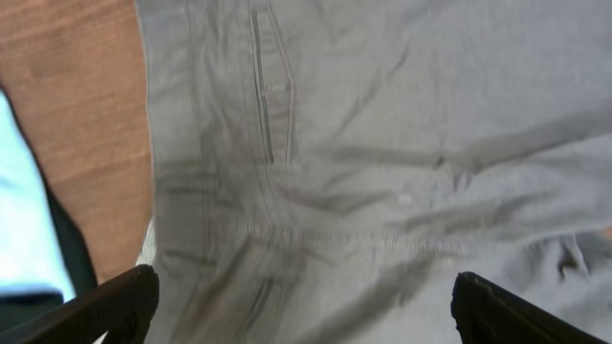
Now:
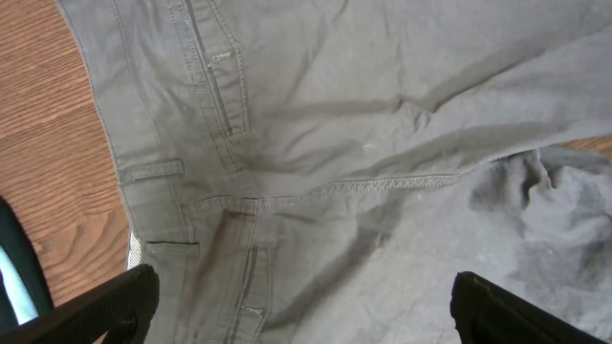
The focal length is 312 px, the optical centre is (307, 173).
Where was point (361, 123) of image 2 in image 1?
[400, 175]
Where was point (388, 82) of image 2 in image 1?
[431, 140]
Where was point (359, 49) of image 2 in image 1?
[408, 104]
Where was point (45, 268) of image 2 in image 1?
hidden
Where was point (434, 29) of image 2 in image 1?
[480, 97]
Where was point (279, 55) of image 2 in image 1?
[331, 98]
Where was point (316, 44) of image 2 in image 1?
[369, 93]
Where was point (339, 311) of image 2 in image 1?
out of view
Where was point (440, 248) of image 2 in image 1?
hidden
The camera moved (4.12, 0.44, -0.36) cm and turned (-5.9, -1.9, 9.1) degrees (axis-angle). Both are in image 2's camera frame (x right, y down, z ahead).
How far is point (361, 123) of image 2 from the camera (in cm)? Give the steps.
In image 1: (400, 175)
Lens distortion: small
With the camera's turn undone = (400, 175) rotated by (5.9, 1.9, -9.1) degrees = (409, 127)
Parallax in x = 409 − 361 = 48 px
Pixels from centre = 409 − 307 = 102 px
Depth = (focal length × move right − pixels from centre × move ahead) ÷ parallax = (312 × 4.12 − 102 × (-0.36)) ÷ 48 = (1285.44 − (-36.72)) ÷ 48 = 1322.16 ÷ 48 = 27.5 cm
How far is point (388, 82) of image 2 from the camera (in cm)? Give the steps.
In image 1: (431, 140)
Lens distortion: small
With the camera's turn undone = (431, 140) rotated by (5.9, 1.9, -9.1) degrees = (436, 86)
Parallax in x = 436 − 388 = 48 px
Pixels from centre = 436 − 307 = 129 px
Depth = (focal length × move right − pixels from centre × move ahead) ÷ parallax = (312 × 4.12 − 129 × (-0.36)) ÷ 48 = (1285.44 − (-46.44)) ÷ 48 = 1331.88 ÷ 48 = 27.7 cm
